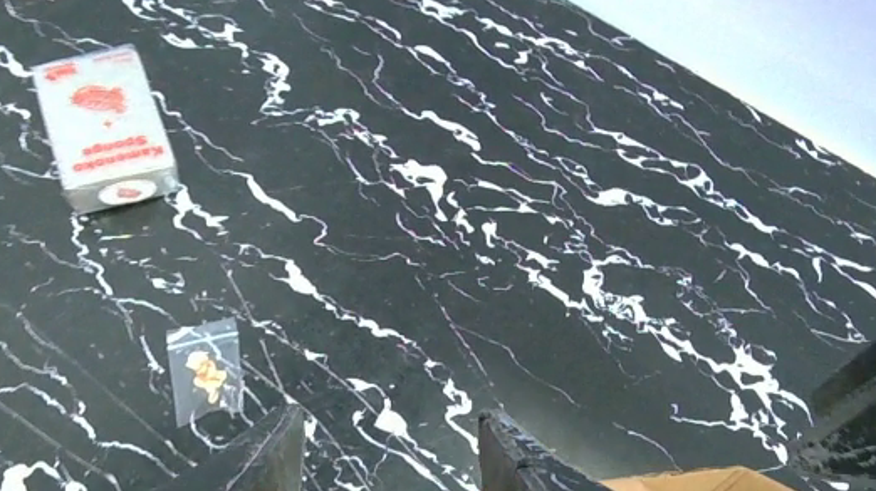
Question: Would the packet located at (103, 128) be right of centre in a horizontally flipped copy of this image?
Answer: yes

Question: A person stands in front of the camera, facing it. Which of their hands, left or right, is nearer to the packet located at (103, 128)?
Answer: right

